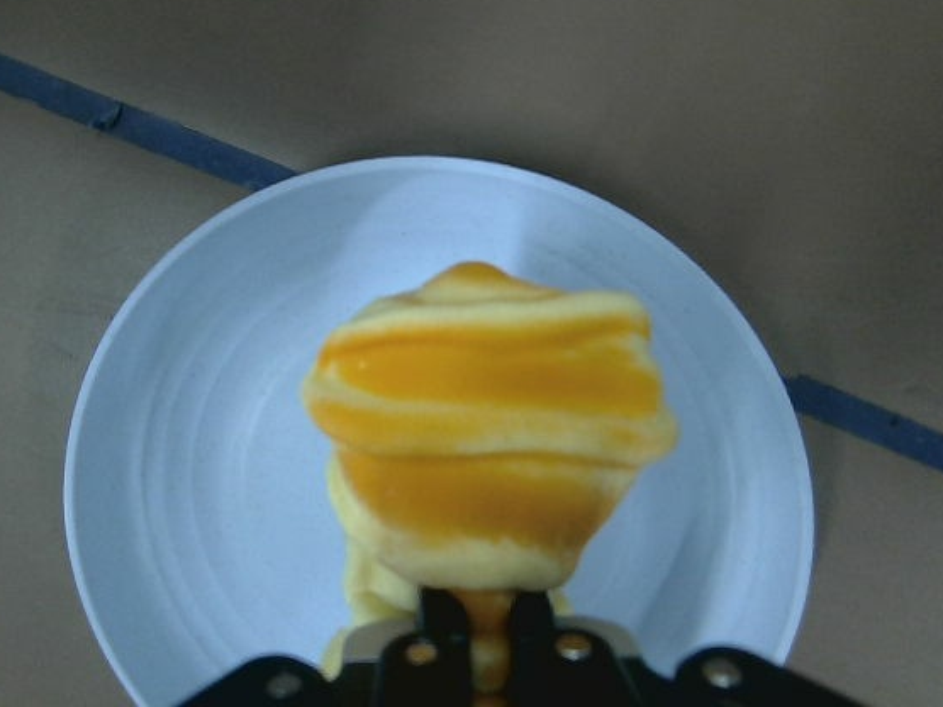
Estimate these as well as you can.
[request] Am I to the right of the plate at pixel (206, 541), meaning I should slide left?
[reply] yes
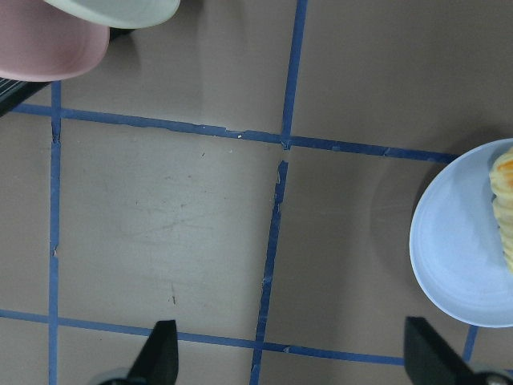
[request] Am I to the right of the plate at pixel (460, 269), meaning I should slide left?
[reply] no
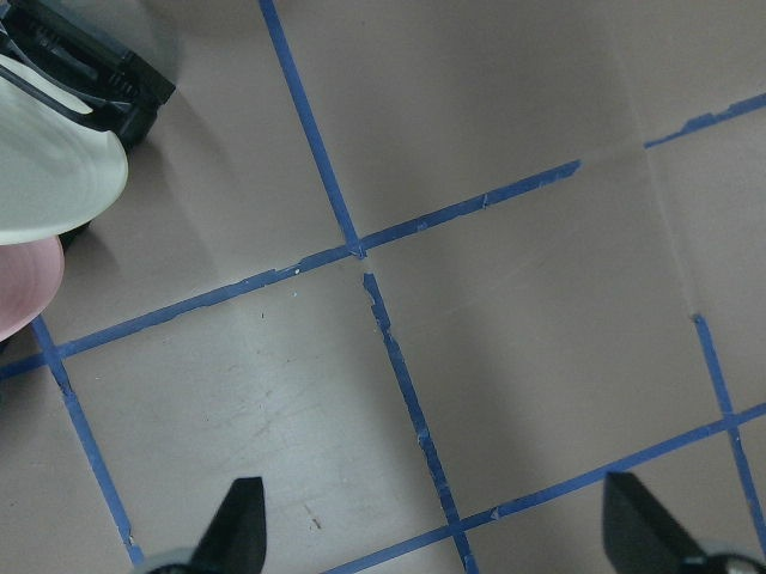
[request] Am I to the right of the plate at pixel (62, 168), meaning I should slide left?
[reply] yes
